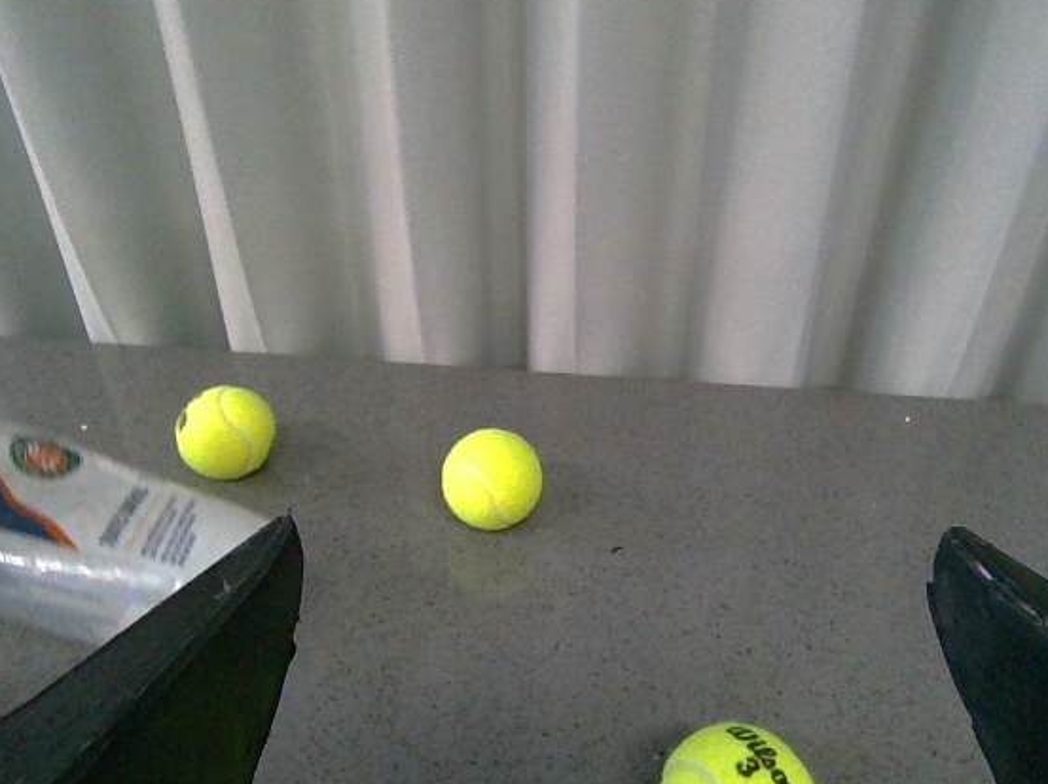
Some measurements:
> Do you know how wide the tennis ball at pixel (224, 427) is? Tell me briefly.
Just about 6.8cm.
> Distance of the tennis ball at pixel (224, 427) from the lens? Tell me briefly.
I'd estimate 53.8cm.
